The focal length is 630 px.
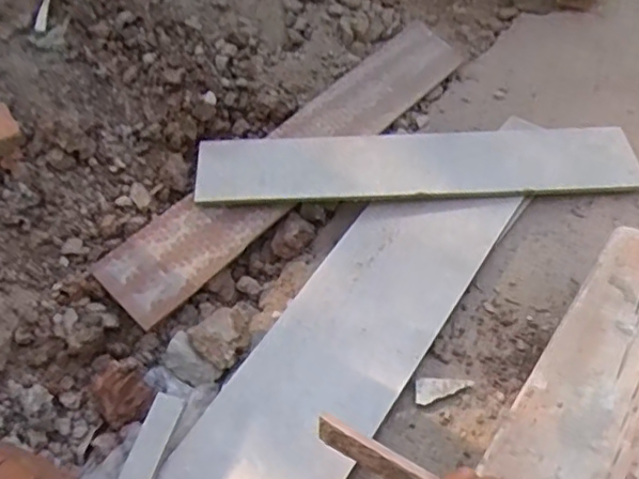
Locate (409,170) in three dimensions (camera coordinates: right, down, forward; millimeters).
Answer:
(111, -85, 773)

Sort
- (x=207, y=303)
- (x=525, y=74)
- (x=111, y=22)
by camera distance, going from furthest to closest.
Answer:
(x=525, y=74) > (x=111, y=22) > (x=207, y=303)

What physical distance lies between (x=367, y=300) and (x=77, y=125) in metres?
0.407

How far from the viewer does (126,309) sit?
0.704 meters

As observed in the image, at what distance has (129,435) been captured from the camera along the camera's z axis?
643mm

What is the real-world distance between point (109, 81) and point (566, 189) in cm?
59.4

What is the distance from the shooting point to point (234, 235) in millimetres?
754

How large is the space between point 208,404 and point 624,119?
65.5 centimetres

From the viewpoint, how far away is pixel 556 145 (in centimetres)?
78.6

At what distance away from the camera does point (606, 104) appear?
34.06 inches

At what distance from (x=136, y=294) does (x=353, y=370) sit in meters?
0.260

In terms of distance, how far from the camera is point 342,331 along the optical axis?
679 mm

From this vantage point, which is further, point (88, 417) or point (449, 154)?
point (449, 154)

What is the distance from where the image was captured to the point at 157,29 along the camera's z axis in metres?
0.847

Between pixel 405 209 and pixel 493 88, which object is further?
pixel 493 88

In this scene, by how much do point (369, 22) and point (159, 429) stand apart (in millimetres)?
638

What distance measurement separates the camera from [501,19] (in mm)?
1036

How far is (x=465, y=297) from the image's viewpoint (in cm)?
71.4

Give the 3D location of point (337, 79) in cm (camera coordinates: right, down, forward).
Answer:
(2.5, -22.7, 89.0)

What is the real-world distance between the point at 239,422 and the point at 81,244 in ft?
0.944

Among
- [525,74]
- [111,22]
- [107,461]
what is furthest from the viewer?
[525,74]

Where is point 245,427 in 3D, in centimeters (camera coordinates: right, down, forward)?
(-7.4, 18.7, 62.5)

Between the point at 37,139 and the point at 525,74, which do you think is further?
the point at 525,74
